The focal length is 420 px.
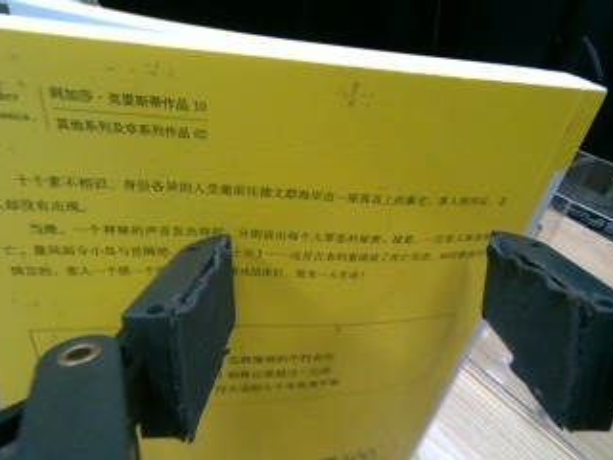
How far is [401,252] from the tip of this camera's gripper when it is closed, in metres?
0.017

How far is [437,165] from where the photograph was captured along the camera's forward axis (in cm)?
10.8

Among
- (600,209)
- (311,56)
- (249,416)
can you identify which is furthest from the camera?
(600,209)

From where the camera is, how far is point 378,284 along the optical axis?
0.127m

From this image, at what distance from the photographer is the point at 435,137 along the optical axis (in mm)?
103

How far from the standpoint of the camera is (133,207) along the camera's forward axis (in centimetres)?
10.3

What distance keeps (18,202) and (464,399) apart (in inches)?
10.76

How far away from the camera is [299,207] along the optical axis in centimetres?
10.9

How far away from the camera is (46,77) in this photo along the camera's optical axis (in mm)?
85

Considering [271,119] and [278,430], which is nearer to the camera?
[271,119]

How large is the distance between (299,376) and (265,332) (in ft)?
0.085

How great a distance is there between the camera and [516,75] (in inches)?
4.07

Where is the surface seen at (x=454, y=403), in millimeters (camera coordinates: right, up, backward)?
(99, -115, -271)

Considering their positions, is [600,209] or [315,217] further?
[600,209]

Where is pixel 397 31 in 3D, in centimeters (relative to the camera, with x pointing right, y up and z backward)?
(31.7, 68.9, -142.8)

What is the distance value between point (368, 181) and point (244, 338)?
0.208ft

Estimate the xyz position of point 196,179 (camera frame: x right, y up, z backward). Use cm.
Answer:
(-2.6, 1.2, -10.1)

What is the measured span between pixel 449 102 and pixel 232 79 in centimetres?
5.1

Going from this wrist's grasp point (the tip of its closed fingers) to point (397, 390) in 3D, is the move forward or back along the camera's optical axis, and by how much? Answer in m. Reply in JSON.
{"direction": "forward", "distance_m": 0.048}

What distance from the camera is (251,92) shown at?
0.091 m

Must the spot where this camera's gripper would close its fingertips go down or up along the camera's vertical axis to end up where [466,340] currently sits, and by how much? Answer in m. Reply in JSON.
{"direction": "down", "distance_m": 0.034}

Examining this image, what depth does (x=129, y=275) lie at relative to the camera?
11.4 centimetres

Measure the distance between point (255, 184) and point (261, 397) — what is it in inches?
3.33

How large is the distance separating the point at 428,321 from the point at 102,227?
0.338 feet

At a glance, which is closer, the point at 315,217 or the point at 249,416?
the point at 315,217

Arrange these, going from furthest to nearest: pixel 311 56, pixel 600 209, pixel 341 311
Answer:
1. pixel 600 209
2. pixel 341 311
3. pixel 311 56

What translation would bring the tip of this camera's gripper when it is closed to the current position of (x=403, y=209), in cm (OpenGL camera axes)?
(1.3, 1.2, -0.2)
